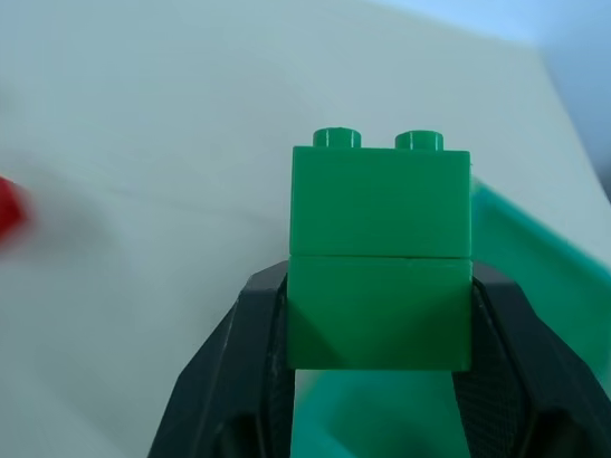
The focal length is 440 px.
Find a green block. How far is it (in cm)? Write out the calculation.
Position in the image: (361, 312)
Opposite edges: (289, 312), (471, 315)
Apparent size = √((471 − 289)² + (315 − 312)²) = 182 px
Actual size ≈ 3.3 cm
Depth = focal length × actual size / apparent size = 440 × 3.3 / 182 = 8.0 cm
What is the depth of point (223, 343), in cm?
6.7
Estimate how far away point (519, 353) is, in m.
0.063
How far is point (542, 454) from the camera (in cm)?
6.1
